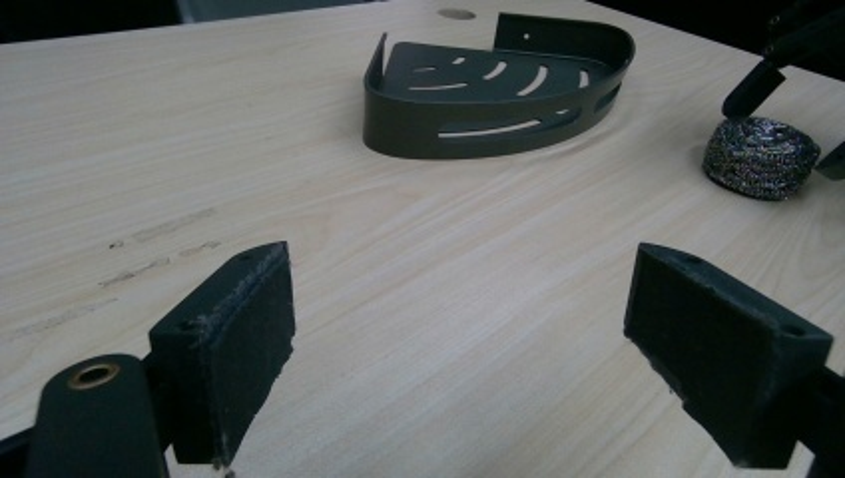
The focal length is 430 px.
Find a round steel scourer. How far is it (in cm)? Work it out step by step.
Pixel: (762, 154)
Endpoints: (747, 195), (772, 120)
Size in pixels = sqrt((772 - 747)**2 + (195 - 120)**2) = 79 px
Physical size ~ 5.3 cm
Distance from the camera = focal length * physical size / size in pixels = 430 * 5.3 / 79 = 28.8 cm
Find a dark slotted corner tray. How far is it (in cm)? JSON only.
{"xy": [461, 104], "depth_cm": 27.0}
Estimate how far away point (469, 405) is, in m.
0.17
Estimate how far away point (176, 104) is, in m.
0.32
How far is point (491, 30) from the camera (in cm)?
49.5
